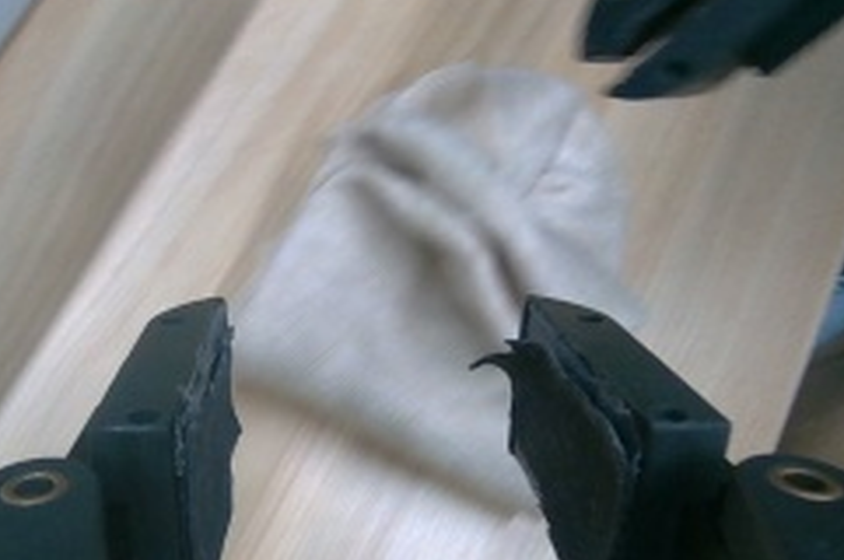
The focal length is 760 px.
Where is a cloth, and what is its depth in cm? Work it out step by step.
Pixel: (464, 211)
Endpoints: (368, 436), (559, 85)
Apparent size = sqrt((559 - 368)^2 + (436 - 85)^2) = 400 px
Actual size: about 9.8 cm
Depth = focal length * actual size / apparent size = 760 * 9.8 / 400 = 18.6 cm
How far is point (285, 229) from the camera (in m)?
0.185
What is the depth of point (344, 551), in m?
0.177
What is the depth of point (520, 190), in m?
0.181
